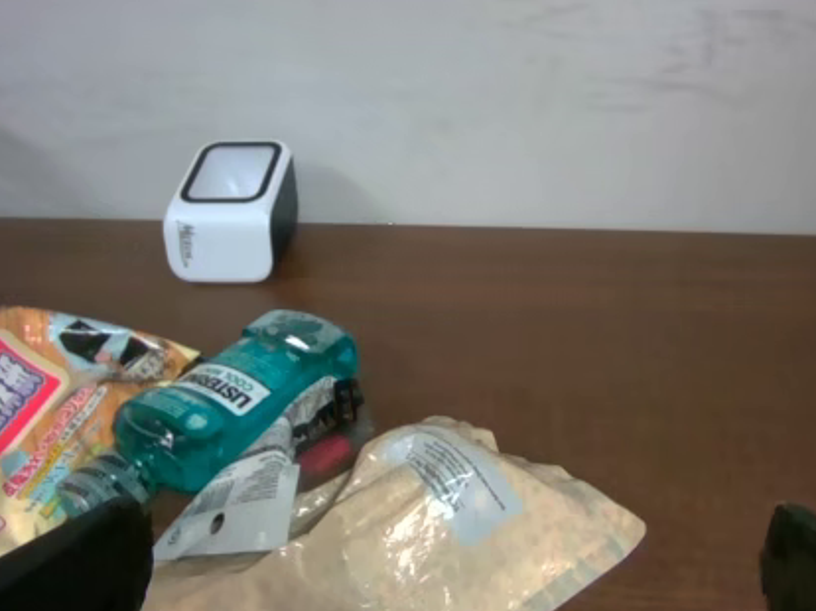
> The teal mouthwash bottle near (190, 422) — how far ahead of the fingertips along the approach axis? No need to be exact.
20 cm.
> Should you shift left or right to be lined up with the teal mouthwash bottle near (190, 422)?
Left.
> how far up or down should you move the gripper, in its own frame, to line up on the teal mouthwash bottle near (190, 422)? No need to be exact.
12 cm down.
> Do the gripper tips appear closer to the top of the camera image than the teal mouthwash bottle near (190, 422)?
No.
